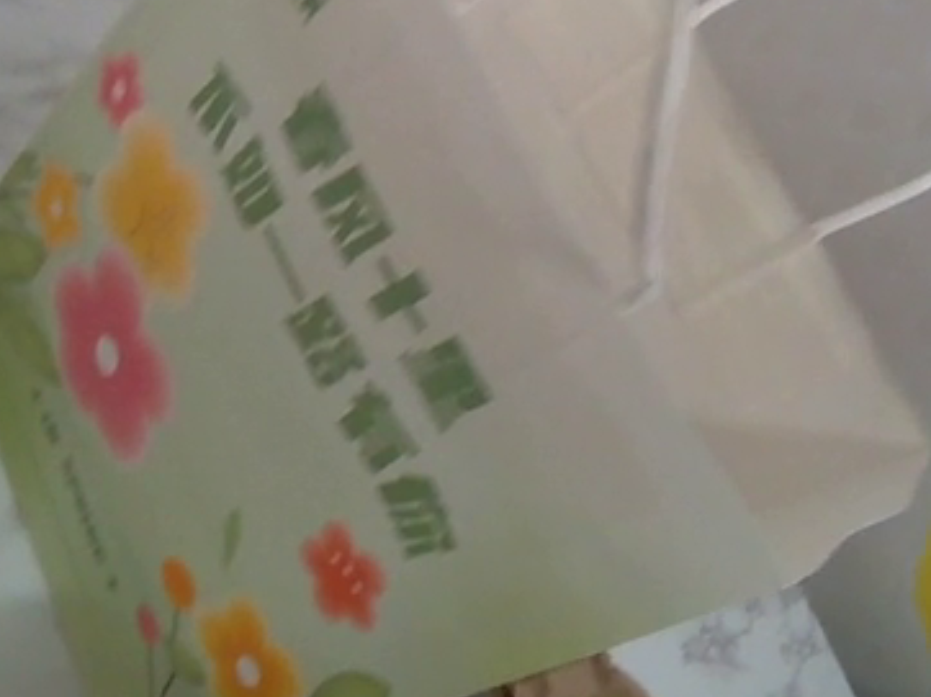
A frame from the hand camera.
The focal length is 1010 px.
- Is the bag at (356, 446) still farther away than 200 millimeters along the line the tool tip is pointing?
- no
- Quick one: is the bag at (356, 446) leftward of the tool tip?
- yes
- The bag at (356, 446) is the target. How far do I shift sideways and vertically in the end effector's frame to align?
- 17 millimeters to the left, 105 millimeters down
